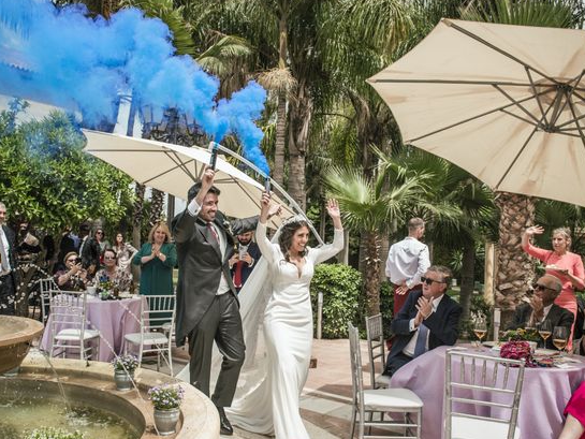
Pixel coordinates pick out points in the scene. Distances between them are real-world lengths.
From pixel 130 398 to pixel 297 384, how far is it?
145 cm

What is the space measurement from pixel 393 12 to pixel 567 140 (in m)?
7.85

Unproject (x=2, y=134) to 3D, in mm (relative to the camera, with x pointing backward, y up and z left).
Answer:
(-9718, 1401, 4791)

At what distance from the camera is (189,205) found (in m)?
4.68

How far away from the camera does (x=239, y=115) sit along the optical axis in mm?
14002

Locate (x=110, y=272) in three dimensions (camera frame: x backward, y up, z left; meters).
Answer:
(-8.26, -0.75, 2.58)

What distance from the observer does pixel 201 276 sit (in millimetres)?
4904

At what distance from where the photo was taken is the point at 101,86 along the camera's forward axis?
616 inches

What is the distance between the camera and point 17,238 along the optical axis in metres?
11.5

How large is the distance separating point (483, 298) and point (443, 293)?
10264 millimetres

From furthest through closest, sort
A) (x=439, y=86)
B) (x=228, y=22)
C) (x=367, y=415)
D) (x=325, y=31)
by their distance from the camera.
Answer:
(x=228, y=22) → (x=325, y=31) → (x=367, y=415) → (x=439, y=86)

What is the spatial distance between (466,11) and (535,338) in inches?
259

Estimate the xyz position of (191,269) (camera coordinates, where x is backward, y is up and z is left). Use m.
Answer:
(-4.91, -0.43, 0.85)

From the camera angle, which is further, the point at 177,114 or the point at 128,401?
the point at 177,114

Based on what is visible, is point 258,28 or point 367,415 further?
point 258,28

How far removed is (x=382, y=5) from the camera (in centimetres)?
1194

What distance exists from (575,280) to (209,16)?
13.5m

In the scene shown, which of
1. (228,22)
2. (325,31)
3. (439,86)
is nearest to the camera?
(439,86)

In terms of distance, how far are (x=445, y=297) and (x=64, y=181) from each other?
25.1 feet

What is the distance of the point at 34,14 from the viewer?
14.8 metres

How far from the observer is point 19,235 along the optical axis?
1164cm

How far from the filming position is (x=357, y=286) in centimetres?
1112
